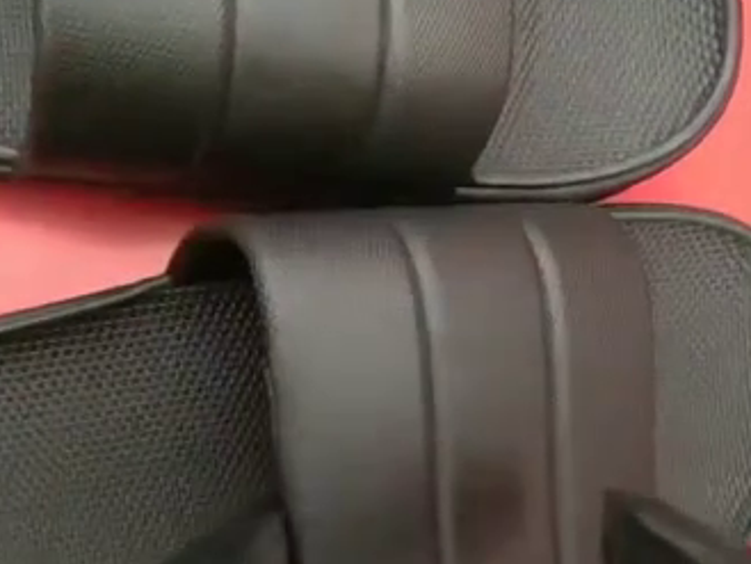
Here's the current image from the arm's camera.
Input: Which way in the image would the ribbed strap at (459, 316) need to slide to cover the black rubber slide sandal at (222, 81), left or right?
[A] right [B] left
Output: B
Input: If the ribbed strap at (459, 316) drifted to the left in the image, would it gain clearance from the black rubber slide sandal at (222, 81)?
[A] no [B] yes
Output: A
